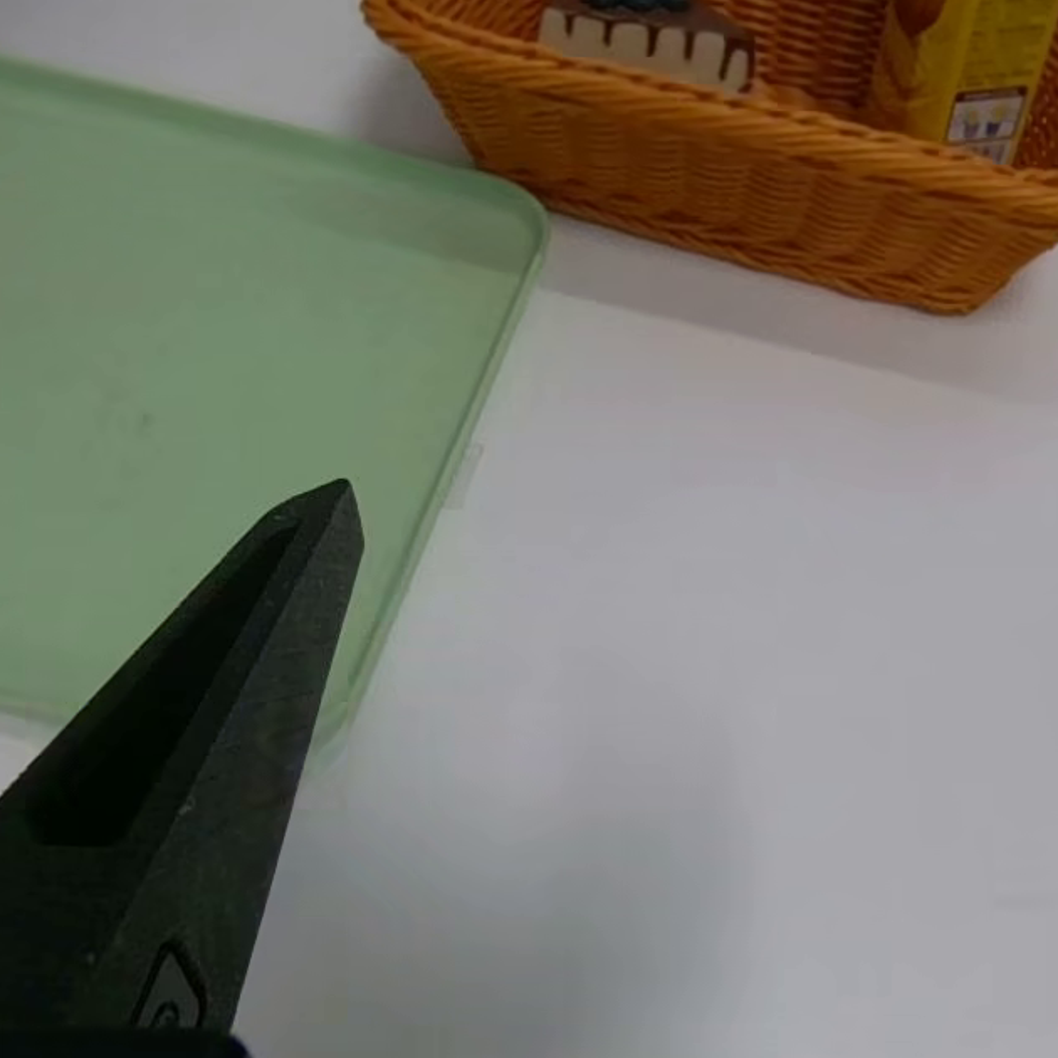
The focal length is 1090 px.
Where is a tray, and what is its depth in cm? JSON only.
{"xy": [24, 308], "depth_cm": 38.5}
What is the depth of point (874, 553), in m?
0.381
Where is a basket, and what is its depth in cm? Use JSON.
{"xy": [838, 204], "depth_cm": 40.8}
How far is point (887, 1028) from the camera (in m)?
0.287
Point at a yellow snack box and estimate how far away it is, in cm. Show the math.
Location: (949, 31)
Edges: (889, 15), (1046, 59)
Span in the image = √((1046 − 889)² + (59 − 15)²) = 163 px
Real span ≈ 6.5 cm
Depth = focal length × real span / span in the image = 1090 × 6.5 / 163 = 43.5 cm
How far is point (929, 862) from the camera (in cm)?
31.7
